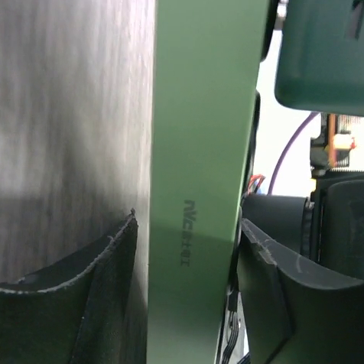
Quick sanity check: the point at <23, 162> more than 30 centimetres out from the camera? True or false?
False

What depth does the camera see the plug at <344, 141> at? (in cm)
196.7 centimetres from the camera.

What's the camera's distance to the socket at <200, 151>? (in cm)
Estimated at 8.6 centimetres.

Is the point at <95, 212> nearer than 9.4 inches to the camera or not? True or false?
True

